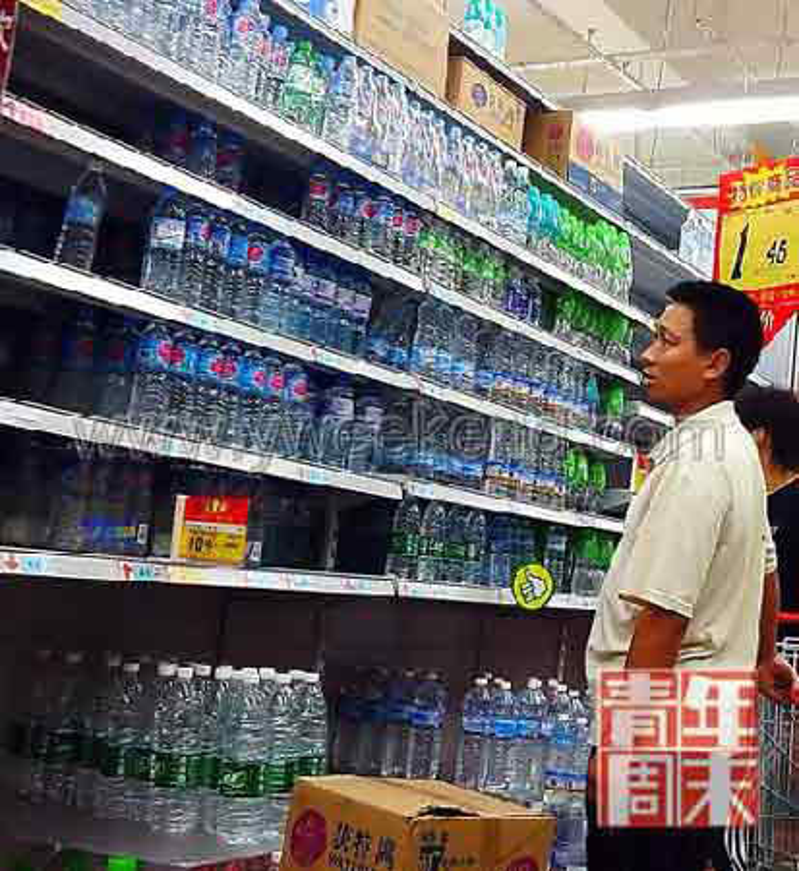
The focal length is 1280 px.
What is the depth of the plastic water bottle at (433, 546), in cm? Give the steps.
Endpoints: (435, 502), (428, 582)
True size ~ 28.8 cm
Apparent size = sqrt((435 - 428)**2 + (582 - 502)**2) = 80 px
Distance from the camera = focal length * true size / apparent size = 1280 * 28.8 / 80 = 460.8 cm
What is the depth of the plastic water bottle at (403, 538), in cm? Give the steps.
Endpoints: (411, 498), (400, 578)
True size ~ 27.8 cm
Apparent size = sqrt((411 - 400)**2 + (578 - 498)**2) = 81 px
Distance from the camera = focal length * true size / apparent size = 1280 * 27.8 / 81 = 439.3 cm
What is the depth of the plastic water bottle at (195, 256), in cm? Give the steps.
Endpoints: (200, 207), (189, 304)
True size ~ 27.1 cm
Apparent size = sqrt((200 - 189)**2 + (304 - 207)**2) = 98 px
Distance from the camera = focal length * true size / apparent size = 1280 * 27.1 / 98 = 354.0 cm
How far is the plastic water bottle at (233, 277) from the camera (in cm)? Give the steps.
Endpoints: (237, 222), (233, 317)
True size ~ 27.5 cm
Apparent size = sqrt((237 - 233)**2 + (317 - 222)**2) = 95 px
Distance from the camera = focal length * true size / apparent size = 1280 * 27.5 / 95 = 370.5 cm
